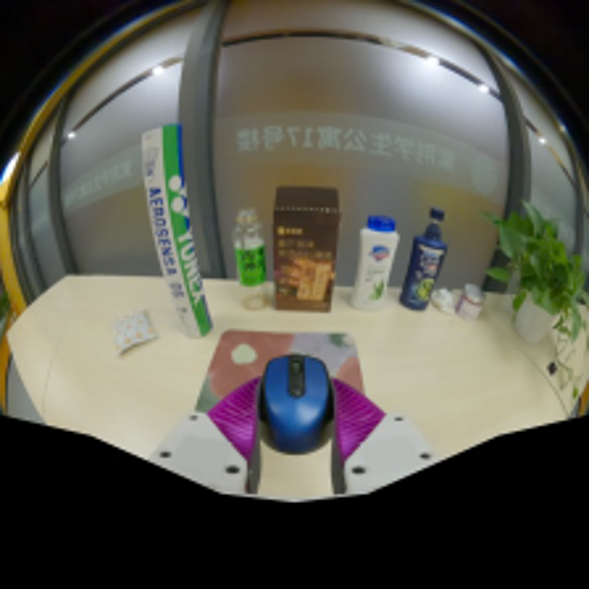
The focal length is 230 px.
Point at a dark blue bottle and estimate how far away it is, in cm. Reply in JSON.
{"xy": [427, 253], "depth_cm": 41.2}
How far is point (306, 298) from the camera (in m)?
0.473
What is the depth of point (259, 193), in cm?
57.0
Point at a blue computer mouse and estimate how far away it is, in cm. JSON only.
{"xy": [295, 393], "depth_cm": 11.6}
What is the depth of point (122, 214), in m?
0.622
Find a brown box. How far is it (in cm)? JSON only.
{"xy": [306, 219], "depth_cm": 38.2}
